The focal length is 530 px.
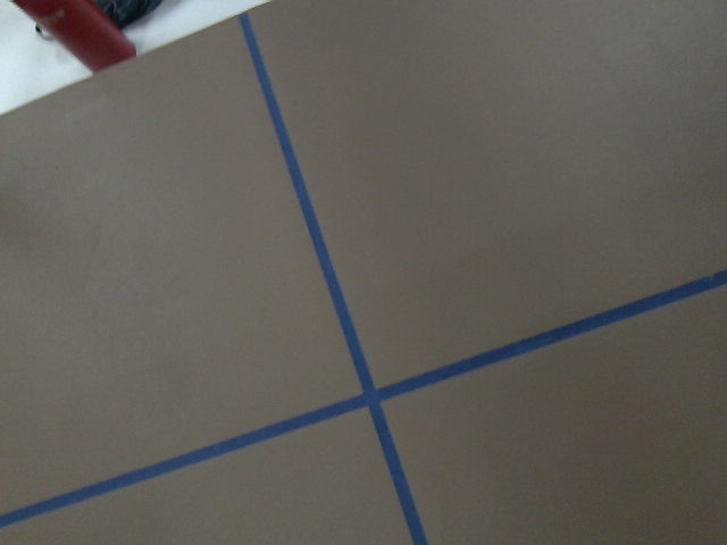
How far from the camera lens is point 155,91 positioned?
1.467 feet

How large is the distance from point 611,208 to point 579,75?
103 mm

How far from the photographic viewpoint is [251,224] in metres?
0.41

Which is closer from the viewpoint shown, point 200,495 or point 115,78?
point 200,495

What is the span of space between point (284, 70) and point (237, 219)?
0.13 metres

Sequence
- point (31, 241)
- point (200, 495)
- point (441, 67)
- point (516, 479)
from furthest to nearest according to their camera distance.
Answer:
point (31, 241)
point (441, 67)
point (200, 495)
point (516, 479)

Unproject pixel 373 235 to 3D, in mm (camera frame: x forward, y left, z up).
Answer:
(393, -7, 30)

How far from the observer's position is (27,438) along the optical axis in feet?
1.35

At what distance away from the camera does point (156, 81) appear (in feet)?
1.47

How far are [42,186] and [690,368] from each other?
0.52 meters

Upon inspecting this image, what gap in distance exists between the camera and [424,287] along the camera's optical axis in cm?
37.9

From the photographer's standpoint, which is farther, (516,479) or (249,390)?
(249,390)

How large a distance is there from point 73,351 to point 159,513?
14.4cm

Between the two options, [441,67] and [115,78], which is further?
[115,78]

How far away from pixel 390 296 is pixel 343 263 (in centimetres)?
4.3

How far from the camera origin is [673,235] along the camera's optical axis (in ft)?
1.17

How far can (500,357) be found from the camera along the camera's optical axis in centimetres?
36.3

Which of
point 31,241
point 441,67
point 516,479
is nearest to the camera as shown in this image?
point 516,479

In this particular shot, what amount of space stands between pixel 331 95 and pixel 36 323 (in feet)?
0.99

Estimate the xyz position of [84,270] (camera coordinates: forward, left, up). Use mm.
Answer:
(429, 227, 4)

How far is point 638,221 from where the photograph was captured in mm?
362

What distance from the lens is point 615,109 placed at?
14.88 inches

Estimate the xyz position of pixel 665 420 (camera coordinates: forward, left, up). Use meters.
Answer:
(0.338, -0.193, -0.093)
